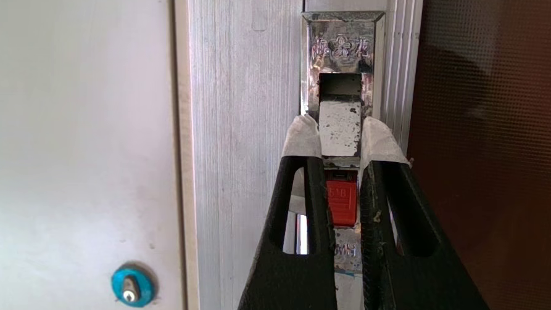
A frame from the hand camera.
- the point at [126, 18] distance from lens: 35 centimeters
- more distant of the point at [94, 304] / the point at [43, 100]: the point at [94, 304]
- distance from the point at [94, 304] to the point at [126, 18]: 31 centimeters
- nearer item, the point at [168, 10] vs the point at [124, 178]: the point at [168, 10]
- 3D dist the point at [168, 10] to the point at [172, 21]: 1 centimeter
- viewer distance to the point at [123, 17]: 35 centimeters
- depth reading for the point at [172, 21]: 34 centimeters
